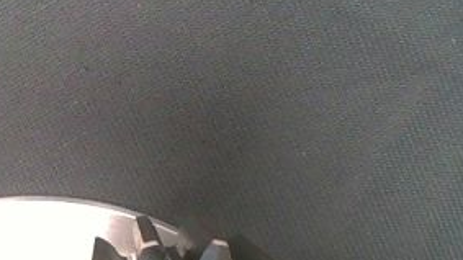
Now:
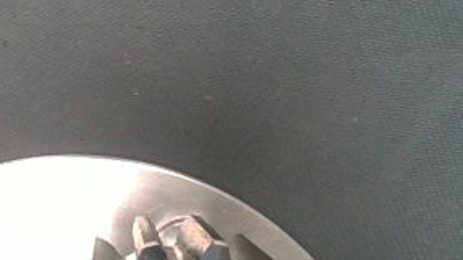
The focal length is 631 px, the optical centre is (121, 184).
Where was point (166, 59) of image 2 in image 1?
[112, 99]
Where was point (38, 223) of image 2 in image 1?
out of view
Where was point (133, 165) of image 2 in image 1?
[82, 206]
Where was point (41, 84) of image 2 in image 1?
out of view
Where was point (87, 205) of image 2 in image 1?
[38, 246]
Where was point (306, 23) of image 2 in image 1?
[252, 59]
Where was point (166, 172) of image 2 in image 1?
[115, 211]
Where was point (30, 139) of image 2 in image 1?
out of view
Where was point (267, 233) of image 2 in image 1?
out of view
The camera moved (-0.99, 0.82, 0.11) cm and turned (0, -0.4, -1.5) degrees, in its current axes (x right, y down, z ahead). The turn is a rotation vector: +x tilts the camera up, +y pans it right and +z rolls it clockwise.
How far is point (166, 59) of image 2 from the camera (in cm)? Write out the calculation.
Same point in image 1: (112, 99)
Lens distortion: small
Corrected for the turn = (112, 99) rotated by (0, 0.4, 1.5) degrees = (119, 99)
Shift in x = 119 - 166 = -47 px
Pixels from centre = 119 - 121 = -2 px
Depth = (focal length · move right - pixels from centre · move ahead) / shift = (631 · (-0.99) - (-2) · 0.11) / (-47) = (-624.69 - (-0.22)) / (-47) = -624.47 / (-47) = 13.3 cm
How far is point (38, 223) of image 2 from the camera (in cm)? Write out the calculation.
Same point in image 1: out of view, so can't triangulate
Estimated depth ≈ 13.0 cm
